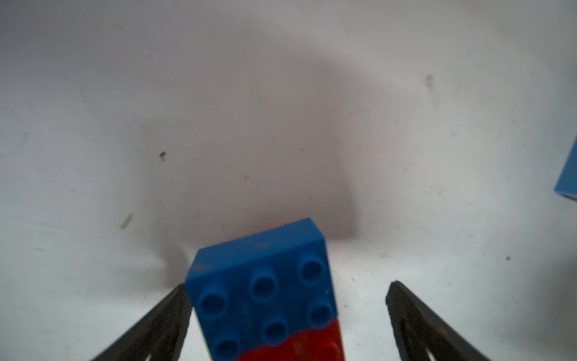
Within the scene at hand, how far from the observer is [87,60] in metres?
0.078

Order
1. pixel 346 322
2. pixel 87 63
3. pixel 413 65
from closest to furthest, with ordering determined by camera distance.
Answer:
pixel 87 63
pixel 413 65
pixel 346 322

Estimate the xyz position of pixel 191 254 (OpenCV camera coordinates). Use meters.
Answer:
(-0.048, 0.037, 0.101)

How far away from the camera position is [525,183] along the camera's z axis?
133 millimetres

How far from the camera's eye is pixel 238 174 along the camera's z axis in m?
0.097

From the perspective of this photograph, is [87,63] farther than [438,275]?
No

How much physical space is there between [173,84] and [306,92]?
58 mm

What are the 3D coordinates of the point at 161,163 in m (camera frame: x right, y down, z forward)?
(-0.056, -0.006, 0.090)

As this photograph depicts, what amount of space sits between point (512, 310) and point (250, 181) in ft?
0.713

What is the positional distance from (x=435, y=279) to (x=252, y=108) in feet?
0.502

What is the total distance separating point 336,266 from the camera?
119 mm

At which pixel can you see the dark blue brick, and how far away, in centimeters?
(265, 299), 7.0 centimeters

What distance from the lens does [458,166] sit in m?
0.120

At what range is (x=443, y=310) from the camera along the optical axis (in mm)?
140

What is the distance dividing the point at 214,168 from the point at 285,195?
37 mm

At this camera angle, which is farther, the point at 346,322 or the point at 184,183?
the point at 346,322

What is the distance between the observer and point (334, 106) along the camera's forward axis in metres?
0.100

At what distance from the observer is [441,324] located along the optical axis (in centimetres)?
6.9
